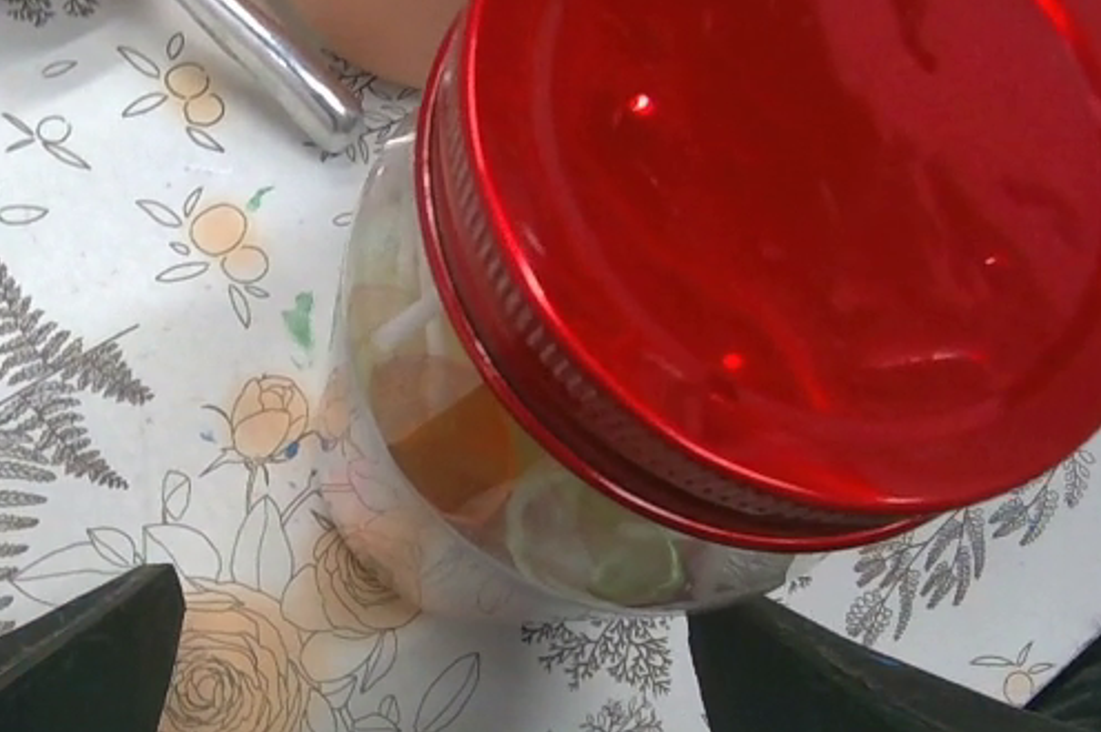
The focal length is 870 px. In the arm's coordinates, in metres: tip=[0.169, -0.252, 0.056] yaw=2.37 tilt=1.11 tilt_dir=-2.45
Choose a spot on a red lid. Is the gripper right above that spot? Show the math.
Red lid: at (795, 225)
Where the gripper would land: (431, 592)
Gap right in the picture ≈ 0.010 m
Gap up in the picture ≈ 0.020 m
Picture right, in the arm's axes = (cos(yaw), sin(yaw)) = (cos(2.37), sin(2.37)) = (-0.717, 0.697)
Picture up, in the arm's axes = (-sin(yaw), cos(yaw)) = (-0.697, -0.717)
Move = gap right × picture right + gap up × picture up = 0.010 × (-0.717, 0.697) + 0.020 × (-0.697, -0.717) = (-0.021, -0.007) m
Goal = tip + move = (0.169, -0.252) + (-0.021, -0.007) = (0.148, -0.259) m
Length of the move = √((-0.021)² + (-0.007)²) = 0.022 m
Lined up (within 0.02 m)? 0.022 ≥ 0.02, so no
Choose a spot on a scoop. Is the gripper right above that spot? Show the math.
Scoop: at (291, 74)
Where the gripper would land: (431, 592)
Gap right in the picture ≈ -0.027 m
Gap up in the picture ≈ 0.111 m
Picture right, in the arm's axes = (cos(yaw), sin(yaw)) = (cos(2.37), sin(2.37)) = (-0.717, 0.697)
Picture up, in the arm's axes = (-sin(yaw), cos(yaw)) = (-0.697, -0.717)
Move = gap right × picture right + gap up × picture up = -0.027 × (-0.717, 0.697) + 0.111 × (-0.697, -0.717) = (-0.058, -0.098) m
Goal = tip + move = (0.169, -0.252) + (-0.058, -0.098) = (0.111, -0.350) m
Length of the move = √((-0.058)² + (-0.098)²) = 0.114 m
Lined up (within 0.02 m)? 0.114 ≥ 0.02, so no
